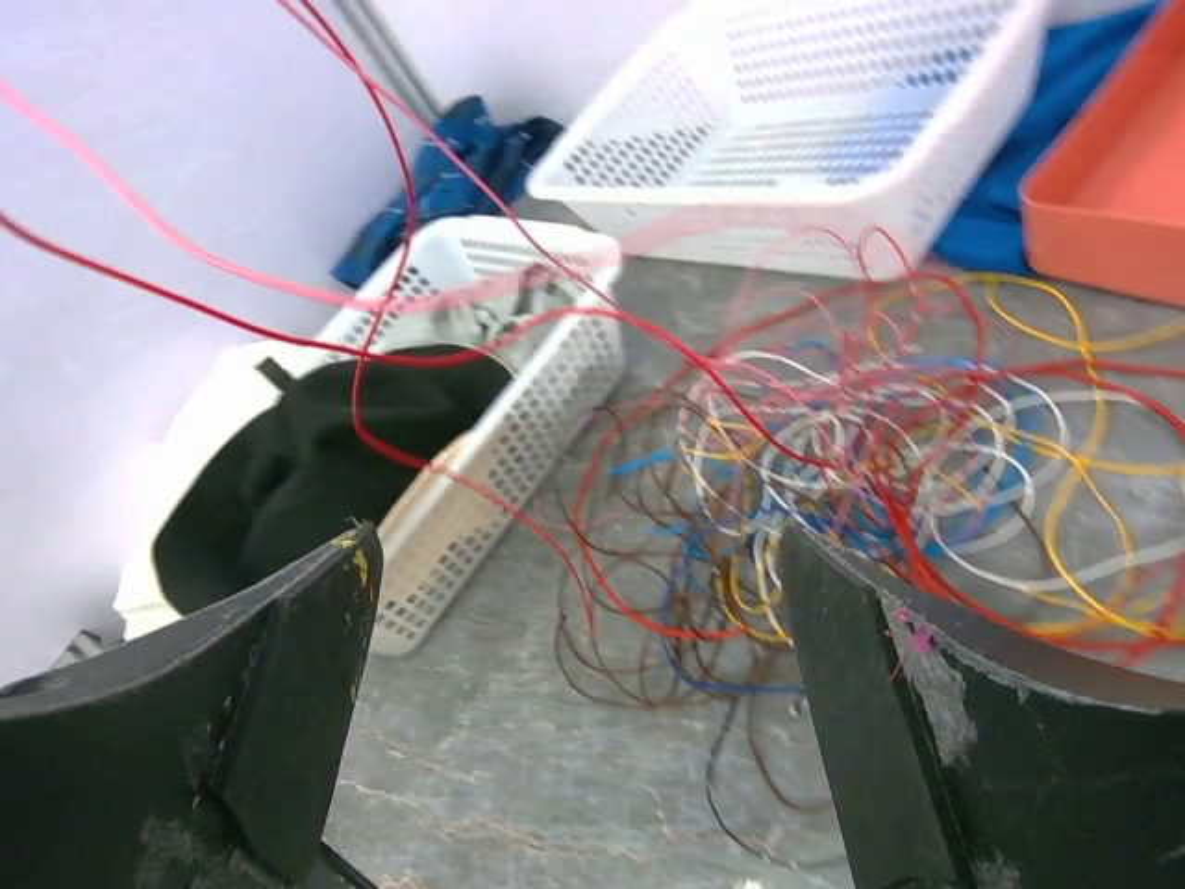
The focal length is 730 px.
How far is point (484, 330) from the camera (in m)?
0.579
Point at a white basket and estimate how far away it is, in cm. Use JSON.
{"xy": [771, 119], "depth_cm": 66.4}
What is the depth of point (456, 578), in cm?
49.7
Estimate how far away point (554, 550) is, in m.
0.496
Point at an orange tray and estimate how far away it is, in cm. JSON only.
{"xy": [1104, 195], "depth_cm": 44.4}
